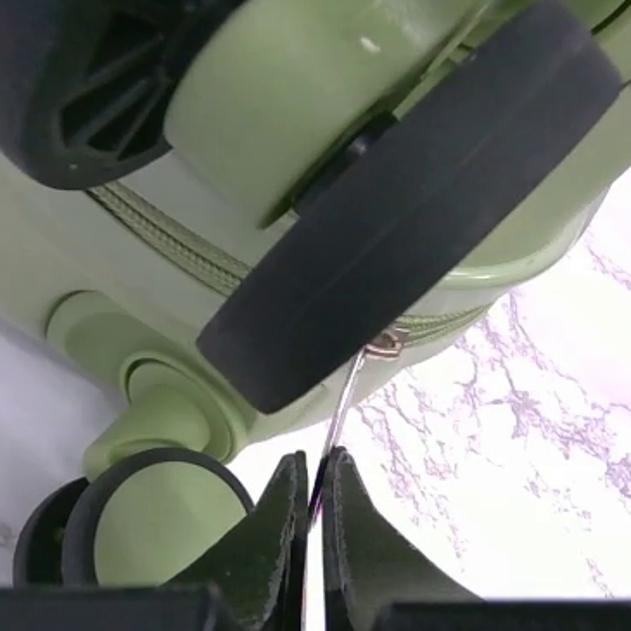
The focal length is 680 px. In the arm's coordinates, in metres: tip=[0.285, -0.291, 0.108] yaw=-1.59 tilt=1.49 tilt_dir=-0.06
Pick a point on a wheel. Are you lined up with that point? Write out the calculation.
Wheel: at (163, 505)
Where the gripper would land if lowered straight down: (192, 595)
Error right in the picture ≈ -0.025 m
Error up in the picture ≈ 0.005 m
Picture right, in the arm's axes = (cos(yaw), sin(yaw)) = (cos(-1.59), sin(-1.59)) = (-0.019, -1.000)
Picture up, in the arm's axes = (-sin(yaw), cos(yaw)) = (1.000, -0.019)
Move = error right × picture right + error up × picture up = -0.025 × (-0.019, -1.000) + 0.005 × (1.000, -0.019) = (0.005, 0.025) m
Target = tip + move = (0.285, -0.291) + (0.005, 0.025) = (0.290, -0.266) m
Distance to move = √(0.005² + 0.025²) = 0.025 m
Lined up (within 0.02 m)? 0.025 ≥ 0.02, so no
